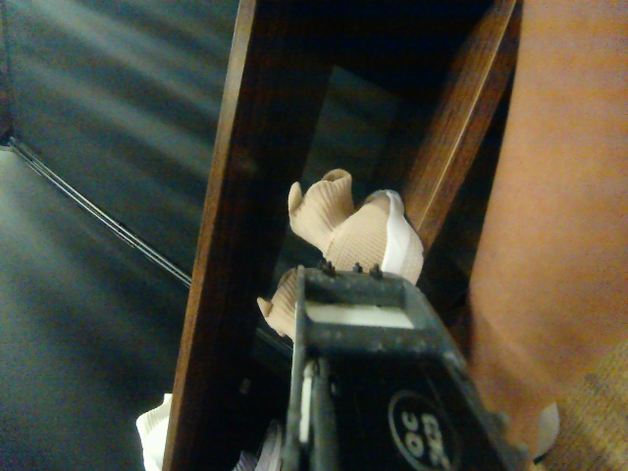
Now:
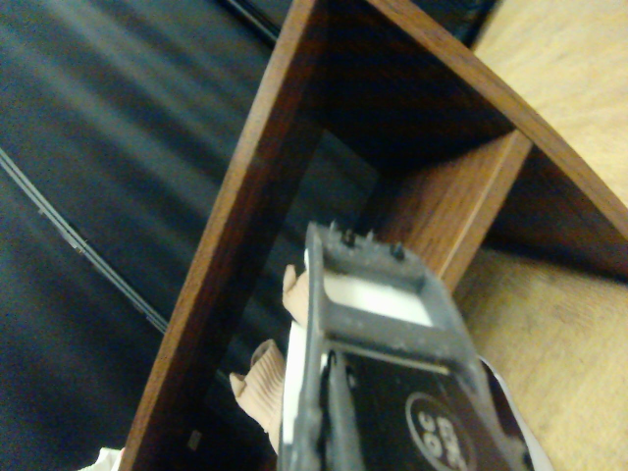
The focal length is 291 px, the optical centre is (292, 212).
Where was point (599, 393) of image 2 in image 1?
out of view
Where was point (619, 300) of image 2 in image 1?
out of view
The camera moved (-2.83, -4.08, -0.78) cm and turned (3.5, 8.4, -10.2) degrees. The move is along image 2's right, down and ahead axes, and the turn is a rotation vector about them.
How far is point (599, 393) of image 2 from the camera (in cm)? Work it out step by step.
Match in image 1: out of view, so can't triangulate
Estimated depth ≈ 16.3 cm
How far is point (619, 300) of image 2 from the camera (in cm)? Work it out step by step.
Match in image 1: out of view, so can't triangulate
Estimated depth ≈ 18.0 cm
